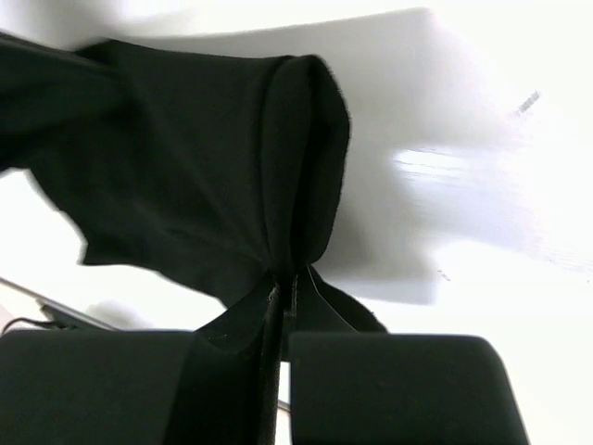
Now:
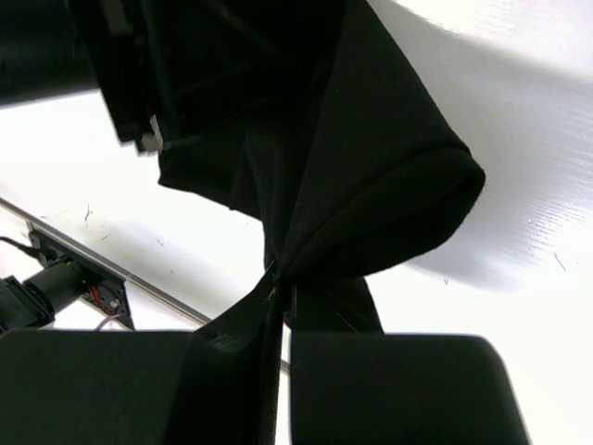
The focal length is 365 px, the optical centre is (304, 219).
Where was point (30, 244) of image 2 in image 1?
[44, 319]
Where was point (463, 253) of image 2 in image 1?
[355, 282]
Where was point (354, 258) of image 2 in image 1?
moved
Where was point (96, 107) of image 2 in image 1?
[26, 199]
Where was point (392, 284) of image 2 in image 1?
hidden
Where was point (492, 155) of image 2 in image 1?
hidden
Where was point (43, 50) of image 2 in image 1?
out of view
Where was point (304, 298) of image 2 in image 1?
on the gripper
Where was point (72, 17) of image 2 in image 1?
out of view
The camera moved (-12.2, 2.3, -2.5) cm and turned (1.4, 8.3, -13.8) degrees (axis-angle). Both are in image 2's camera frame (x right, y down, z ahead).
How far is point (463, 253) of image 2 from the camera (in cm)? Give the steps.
Same point in image 1: (355, 282)
Lens distortion: small
Without the rotation = (355, 282) rotated by (-1.4, -8.3, 13.8) degrees = (285, 295)
Disparity in x = 285 − 463 = -178 px
Pixels from centre = 285 − 304 = -19 px
Depth = (focal length × move right − pixels from centre × move ahead) / disparity = (365 × (-12.2) − (-19) × (-2.5)) / (-178) = (-4453 − 47.5) / (-178) = -4500.5 / (-178) = 25.3 cm
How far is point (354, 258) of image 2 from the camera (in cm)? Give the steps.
Same point in image 1: it moved, so can't triangulate
Depth by eye ≈ 13.2 cm
